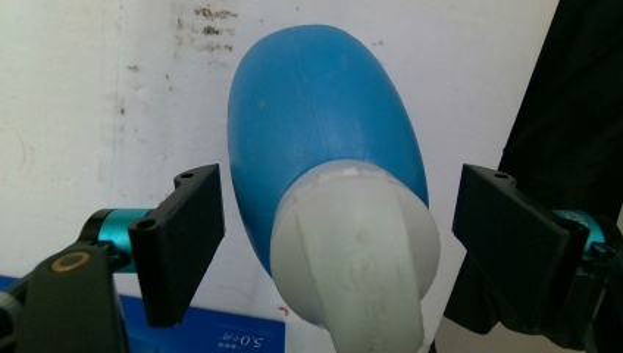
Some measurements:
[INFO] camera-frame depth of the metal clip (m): Not in this picture
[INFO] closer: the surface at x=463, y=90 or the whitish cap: whitish cap
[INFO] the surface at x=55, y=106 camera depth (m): 0.226
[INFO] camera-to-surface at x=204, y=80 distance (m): 0.228
